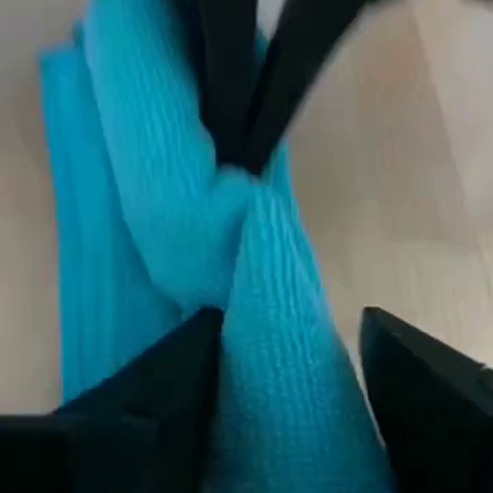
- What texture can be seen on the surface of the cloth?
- The cloth has a fine ribbed texture with narrow parallel lines.
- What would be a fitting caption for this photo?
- A black gripper pinches a folded bright blue cloth above a pale wood-look surface.
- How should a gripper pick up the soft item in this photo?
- Pinch a raised fold of the fabric firmly between the fingertips and lift slowly so it doesn't slip.
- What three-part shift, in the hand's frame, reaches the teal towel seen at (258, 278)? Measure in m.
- left: 0.008 metres, then up: 0.017 metres, then back: 0.008 metres
